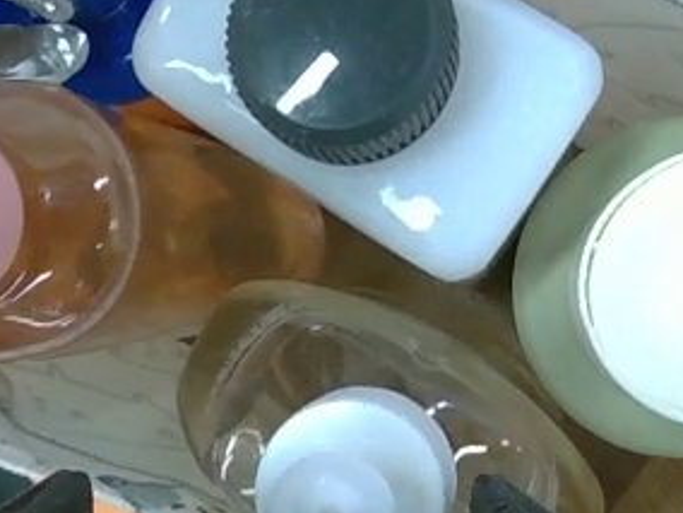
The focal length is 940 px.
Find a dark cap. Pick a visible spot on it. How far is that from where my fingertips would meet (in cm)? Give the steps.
Where the fingertips would meet: at (277, 498), depth ≈ 14.9 cm
Dark cap: at (342, 20), depth ≈ 13.9 cm
Ahead = object depth − fingertip depth = 13.9 − 14.9 = -1.0 cm
Right of the fingertips ≈ 1.0 cm
Down from the fingertips ≈ -7.2 cm
Total distance = √(ahead² + right² + down²) = √((-1.0)² + 1.0² + (-7.2)²) = 7.3 cm
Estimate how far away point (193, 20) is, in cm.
15.8
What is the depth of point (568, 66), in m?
0.15
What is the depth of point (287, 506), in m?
0.14
